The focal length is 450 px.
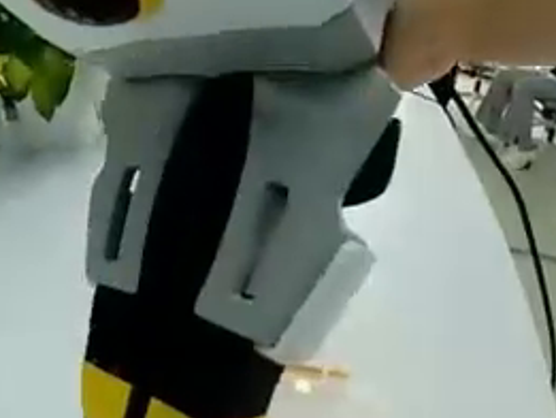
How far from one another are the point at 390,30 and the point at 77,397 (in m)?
0.27

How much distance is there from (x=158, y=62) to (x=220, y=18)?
1.34 inches

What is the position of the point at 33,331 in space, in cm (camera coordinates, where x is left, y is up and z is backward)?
(18.5, -8.5, -29.5)

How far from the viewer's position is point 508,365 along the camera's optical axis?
29.2cm

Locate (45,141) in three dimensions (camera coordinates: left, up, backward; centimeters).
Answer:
(33.5, 11.5, -60.1)

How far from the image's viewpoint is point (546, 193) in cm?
247.7

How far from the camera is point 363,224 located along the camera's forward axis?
17.42 inches

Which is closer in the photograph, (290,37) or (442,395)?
(290,37)

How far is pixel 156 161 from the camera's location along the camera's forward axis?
0.11 m

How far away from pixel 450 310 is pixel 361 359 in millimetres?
99

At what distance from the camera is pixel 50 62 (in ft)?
1.58

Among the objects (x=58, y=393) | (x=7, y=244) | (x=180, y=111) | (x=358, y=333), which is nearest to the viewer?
(x=180, y=111)

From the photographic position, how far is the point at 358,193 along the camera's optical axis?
11.1cm

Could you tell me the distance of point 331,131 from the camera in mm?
94

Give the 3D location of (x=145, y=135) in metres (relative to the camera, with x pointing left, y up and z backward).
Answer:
(0.034, 0.021, -0.116)

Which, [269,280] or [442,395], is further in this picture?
[442,395]

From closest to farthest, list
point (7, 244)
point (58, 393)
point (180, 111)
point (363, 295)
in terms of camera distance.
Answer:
1. point (180, 111)
2. point (58, 393)
3. point (363, 295)
4. point (7, 244)

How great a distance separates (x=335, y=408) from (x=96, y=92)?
50.0cm

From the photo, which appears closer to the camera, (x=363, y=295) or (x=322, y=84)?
(x=322, y=84)

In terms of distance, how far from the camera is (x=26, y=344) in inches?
11.19

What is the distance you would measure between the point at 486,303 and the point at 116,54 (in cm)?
35.0

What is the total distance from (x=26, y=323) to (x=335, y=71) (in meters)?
0.32

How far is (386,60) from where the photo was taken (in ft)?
0.35
